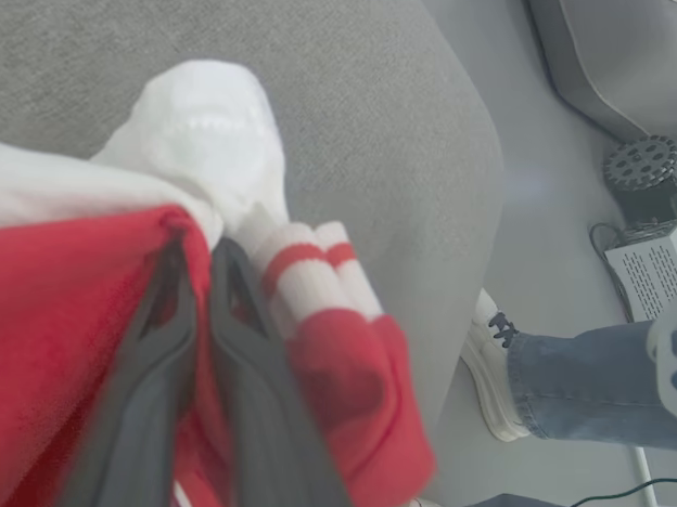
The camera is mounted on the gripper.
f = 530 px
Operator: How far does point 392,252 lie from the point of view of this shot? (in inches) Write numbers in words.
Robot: Twelve inches
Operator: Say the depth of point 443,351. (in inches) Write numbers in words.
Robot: Thirteen inches
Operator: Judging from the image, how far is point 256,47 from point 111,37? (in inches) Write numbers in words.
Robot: Three inches
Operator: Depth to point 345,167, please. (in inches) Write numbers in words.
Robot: Twelve inches
